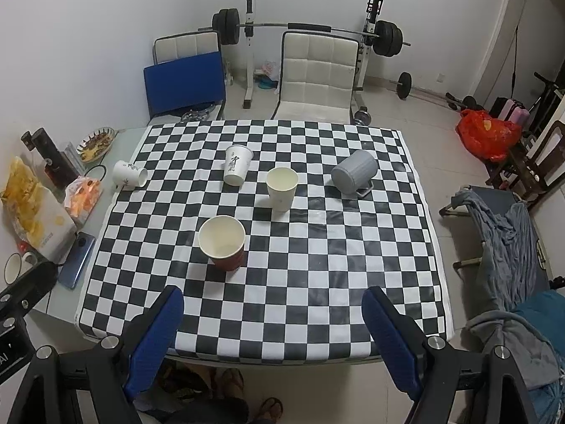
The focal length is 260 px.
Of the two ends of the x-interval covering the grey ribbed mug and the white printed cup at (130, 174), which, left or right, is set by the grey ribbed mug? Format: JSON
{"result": "right"}

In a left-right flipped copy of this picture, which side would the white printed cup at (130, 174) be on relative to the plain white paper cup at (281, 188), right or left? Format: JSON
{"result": "right"}

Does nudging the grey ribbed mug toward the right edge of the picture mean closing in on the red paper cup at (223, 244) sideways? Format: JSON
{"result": "no"}

